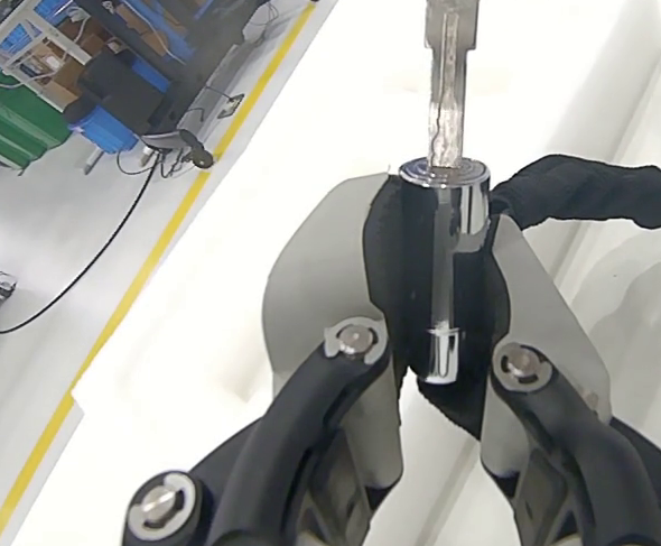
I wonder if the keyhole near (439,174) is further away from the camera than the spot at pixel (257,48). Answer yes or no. No
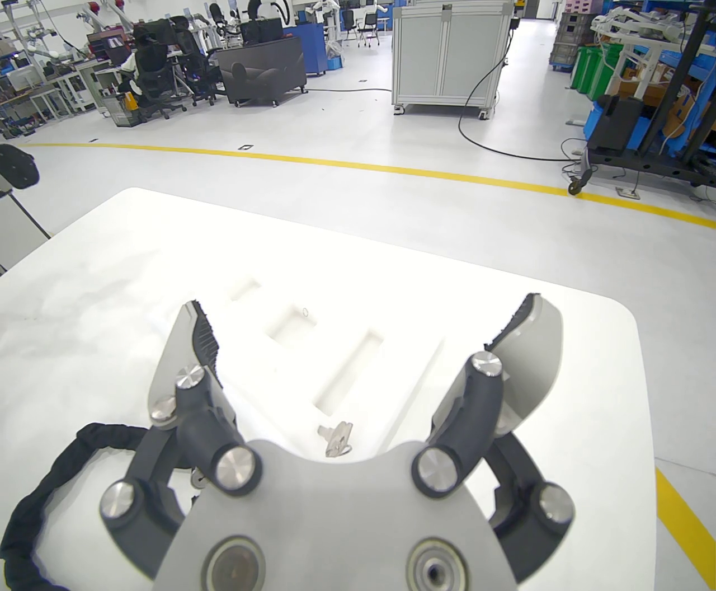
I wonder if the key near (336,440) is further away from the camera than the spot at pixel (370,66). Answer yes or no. No
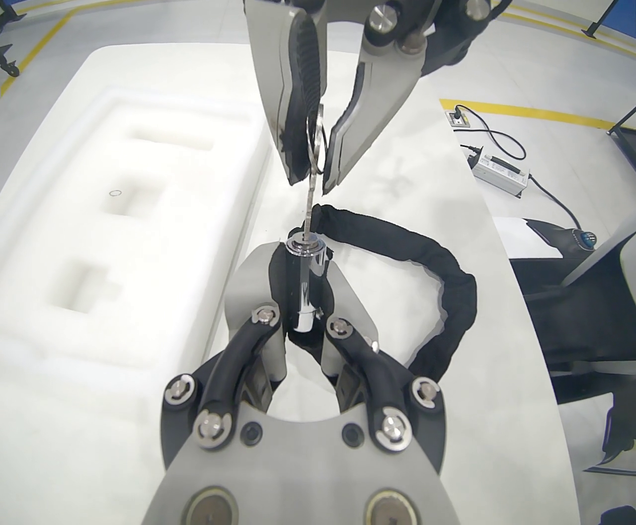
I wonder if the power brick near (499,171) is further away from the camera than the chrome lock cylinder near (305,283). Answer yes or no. Yes
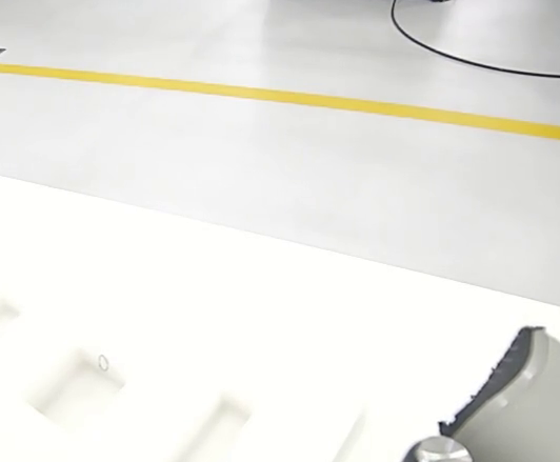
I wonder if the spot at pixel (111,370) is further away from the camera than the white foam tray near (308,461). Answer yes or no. Yes
